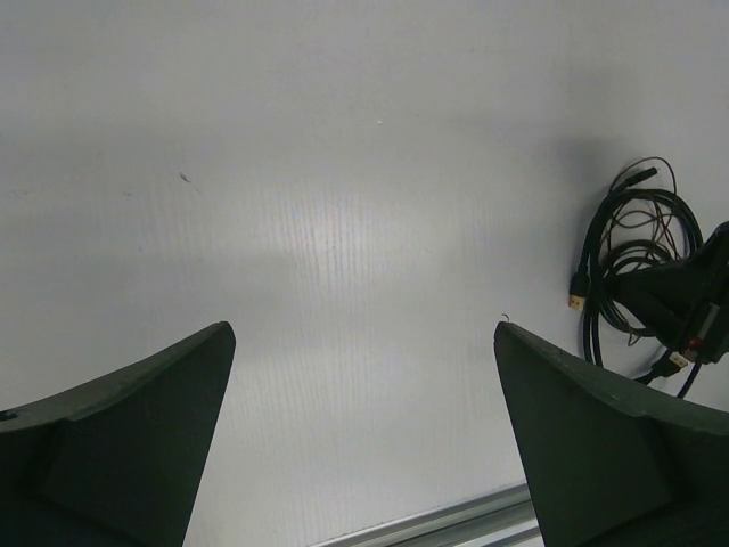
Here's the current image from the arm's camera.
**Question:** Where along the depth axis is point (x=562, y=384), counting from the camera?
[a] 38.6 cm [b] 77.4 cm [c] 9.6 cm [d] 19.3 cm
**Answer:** c

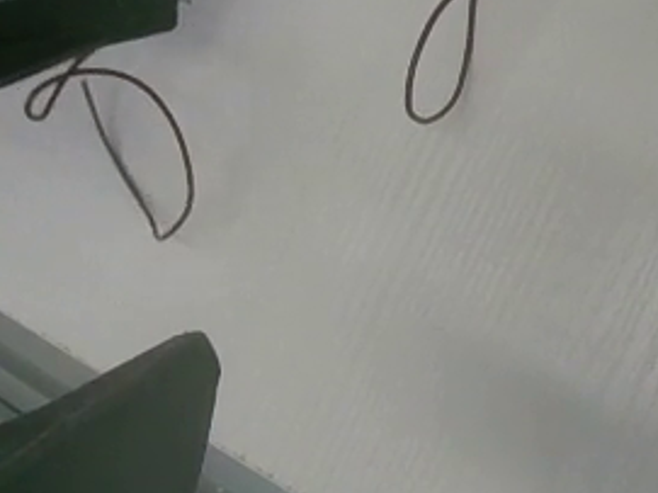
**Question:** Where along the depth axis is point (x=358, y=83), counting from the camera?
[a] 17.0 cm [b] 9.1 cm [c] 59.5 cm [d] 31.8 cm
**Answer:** d

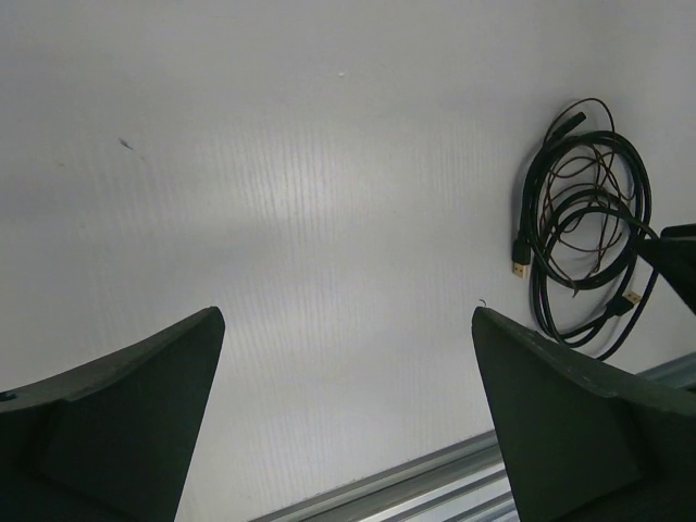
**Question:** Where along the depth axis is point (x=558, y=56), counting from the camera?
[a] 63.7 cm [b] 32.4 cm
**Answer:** b

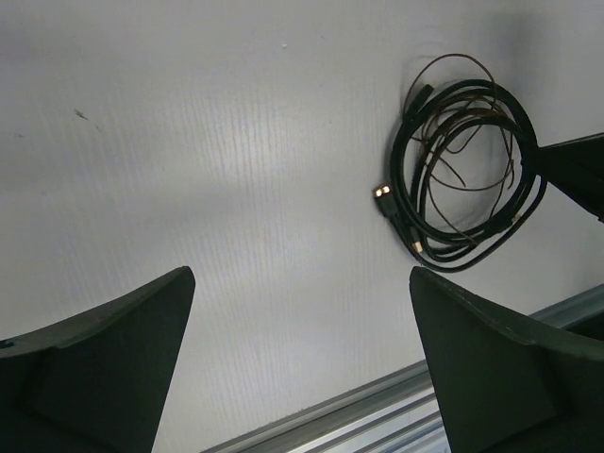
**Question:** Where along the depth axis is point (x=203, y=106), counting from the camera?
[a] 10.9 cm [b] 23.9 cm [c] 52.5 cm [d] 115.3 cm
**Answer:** b

